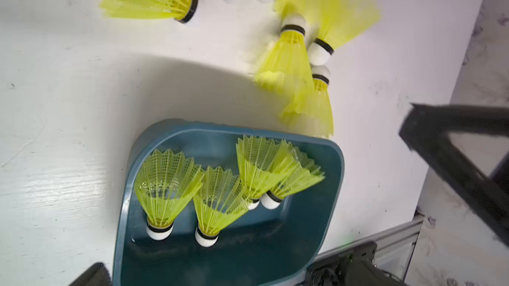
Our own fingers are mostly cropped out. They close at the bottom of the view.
Would the hand remain short of the corner shuttlecock seen at x=266, y=162 following a 0.4 m forward move along its axis? -> no
How far to the left or right of where the gripper is pointing is the corner shuttlecock seen at x=266, y=162 in m? Tell me briefly. -> Looks like 0.037 m to the right.
